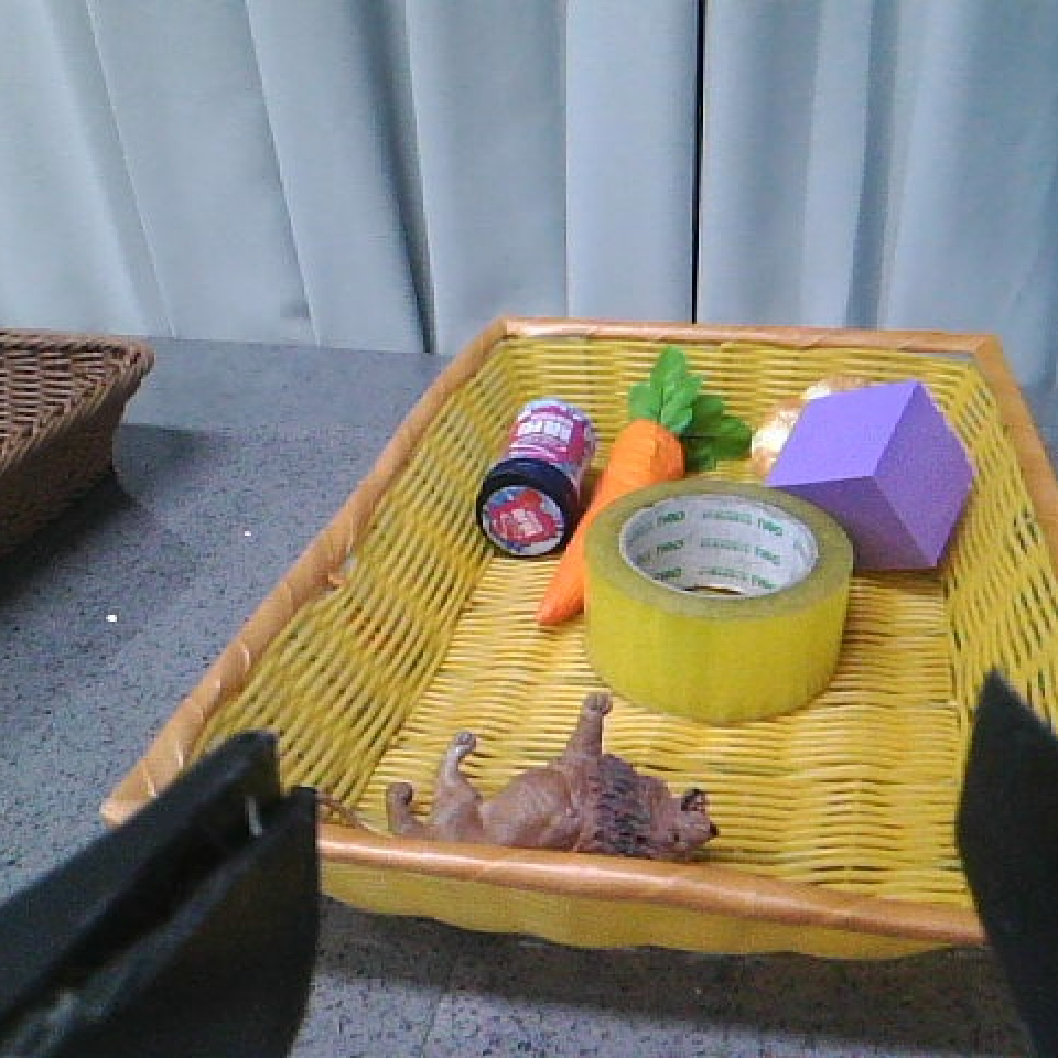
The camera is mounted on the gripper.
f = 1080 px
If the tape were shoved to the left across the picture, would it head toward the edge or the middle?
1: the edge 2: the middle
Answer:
2
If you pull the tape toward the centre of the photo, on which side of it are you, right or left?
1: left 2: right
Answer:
1
